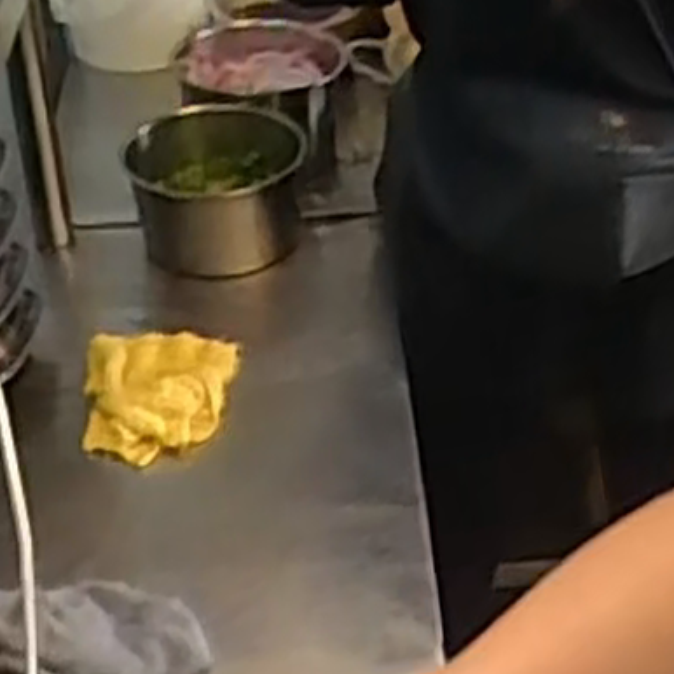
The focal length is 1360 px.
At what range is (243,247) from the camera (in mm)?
1195

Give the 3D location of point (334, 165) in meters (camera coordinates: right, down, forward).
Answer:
(-0.002, -0.169, 1.350)

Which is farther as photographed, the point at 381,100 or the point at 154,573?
the point at 381,100

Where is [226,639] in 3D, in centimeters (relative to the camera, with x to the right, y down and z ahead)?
(-7.4, 20.5, 92.1)

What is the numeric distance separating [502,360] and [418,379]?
2.83 inches

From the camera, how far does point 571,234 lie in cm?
104.2

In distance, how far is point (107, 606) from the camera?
0.91 metres

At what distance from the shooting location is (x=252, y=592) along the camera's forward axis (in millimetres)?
953

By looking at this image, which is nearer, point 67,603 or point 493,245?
point 67,603

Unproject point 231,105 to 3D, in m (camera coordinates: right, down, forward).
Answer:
(-0.094, -0.206, 1.233)

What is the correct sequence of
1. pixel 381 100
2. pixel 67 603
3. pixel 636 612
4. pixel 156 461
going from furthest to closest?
pixel 381 100 > pixel 156 461 > pixel 67 603 > pixel 636 612

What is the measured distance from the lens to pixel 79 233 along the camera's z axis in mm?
1262

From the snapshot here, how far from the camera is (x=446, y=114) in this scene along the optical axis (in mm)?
971

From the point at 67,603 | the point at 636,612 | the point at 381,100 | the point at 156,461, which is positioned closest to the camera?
the point at 636,612

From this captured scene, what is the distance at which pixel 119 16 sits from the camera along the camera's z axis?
1361 millimetres

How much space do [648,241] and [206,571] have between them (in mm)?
399

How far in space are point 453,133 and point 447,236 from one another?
3.64 inches

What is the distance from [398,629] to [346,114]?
2.001ft

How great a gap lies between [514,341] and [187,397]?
0.882 ft

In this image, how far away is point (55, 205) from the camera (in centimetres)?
123.3

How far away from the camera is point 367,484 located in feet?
3.39

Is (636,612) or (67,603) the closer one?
(636,612)

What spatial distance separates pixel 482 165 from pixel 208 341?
0.28m
